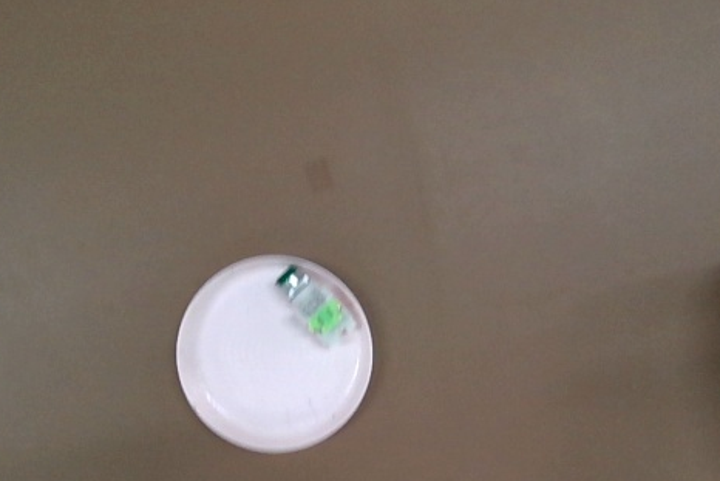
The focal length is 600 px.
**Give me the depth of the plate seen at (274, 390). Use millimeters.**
587 mm

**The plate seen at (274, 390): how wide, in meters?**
0.185 m

